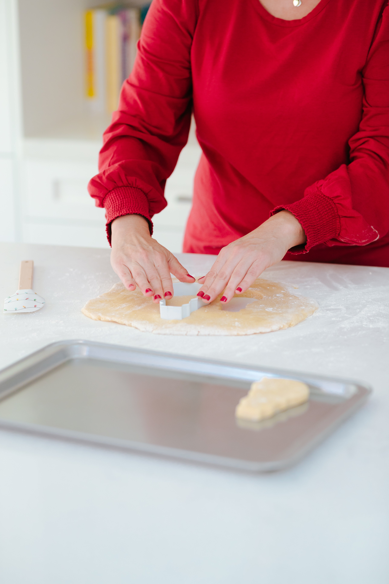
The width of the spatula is 0.06 m.
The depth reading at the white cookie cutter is 1.40 m.
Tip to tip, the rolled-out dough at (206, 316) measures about 0.36 m.
